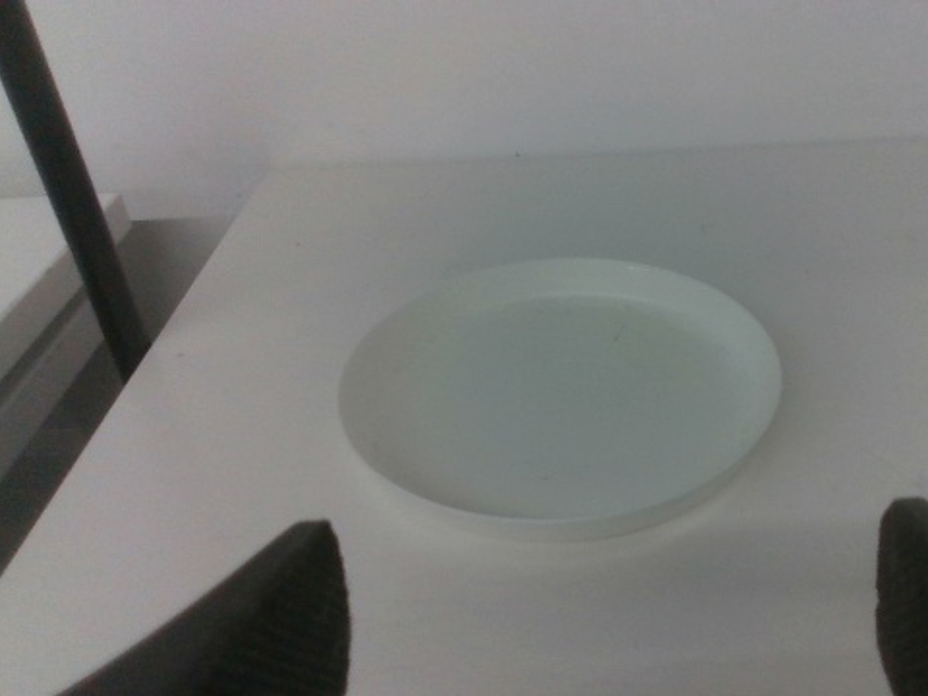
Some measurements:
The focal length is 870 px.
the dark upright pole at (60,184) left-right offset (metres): left 0.231
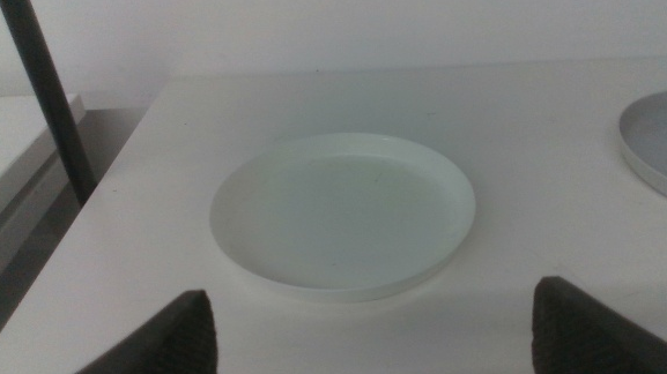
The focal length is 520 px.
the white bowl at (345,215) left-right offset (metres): left 0.016
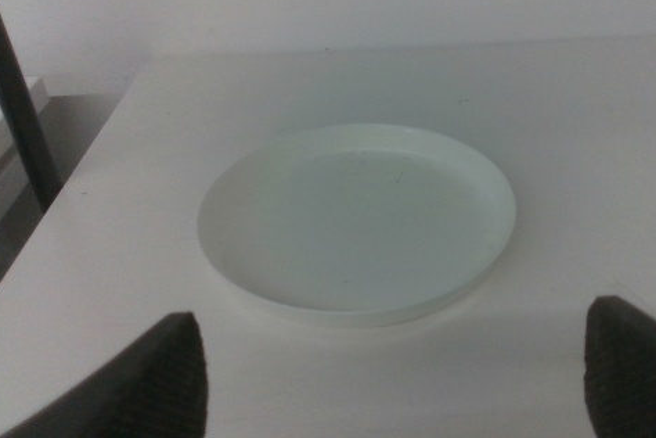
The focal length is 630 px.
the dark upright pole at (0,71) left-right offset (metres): left 0.231
